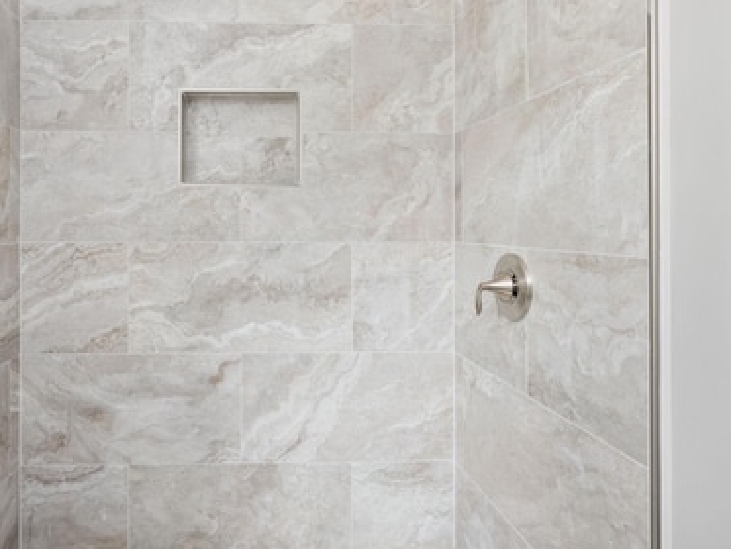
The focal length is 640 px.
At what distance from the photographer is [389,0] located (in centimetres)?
163

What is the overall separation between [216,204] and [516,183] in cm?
72

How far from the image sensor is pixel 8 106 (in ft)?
4.61

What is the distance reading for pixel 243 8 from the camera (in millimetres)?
1556

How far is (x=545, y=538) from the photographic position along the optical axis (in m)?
1.26

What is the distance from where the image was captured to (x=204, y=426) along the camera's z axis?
162 cm

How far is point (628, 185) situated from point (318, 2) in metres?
0.97

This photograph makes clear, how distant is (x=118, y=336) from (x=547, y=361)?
1010mm

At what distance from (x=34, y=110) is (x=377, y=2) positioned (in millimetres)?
926

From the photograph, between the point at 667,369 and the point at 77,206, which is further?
the point at 77,206

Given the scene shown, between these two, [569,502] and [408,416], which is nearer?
[569,502]

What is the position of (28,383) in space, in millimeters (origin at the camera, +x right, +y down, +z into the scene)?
(-859, 280, 1533)

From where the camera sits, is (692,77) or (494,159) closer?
(692,77)

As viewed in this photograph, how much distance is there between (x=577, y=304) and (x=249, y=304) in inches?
31.8

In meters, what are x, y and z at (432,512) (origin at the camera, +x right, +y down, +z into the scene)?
(0.16, 0.61, 1.75)

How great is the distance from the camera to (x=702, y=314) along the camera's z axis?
931 millimetres

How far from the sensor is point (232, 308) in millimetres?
1615

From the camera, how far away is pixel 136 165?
154cm

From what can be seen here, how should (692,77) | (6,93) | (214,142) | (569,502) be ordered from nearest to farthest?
(692,77)
(569,502)
(6,93)
(214,142)

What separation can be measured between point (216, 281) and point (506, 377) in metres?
0.72

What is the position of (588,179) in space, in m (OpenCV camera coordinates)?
(0.35, -0.16, 1.08)

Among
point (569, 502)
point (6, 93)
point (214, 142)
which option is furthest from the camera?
point (214, 142)

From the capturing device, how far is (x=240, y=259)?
5.28ft
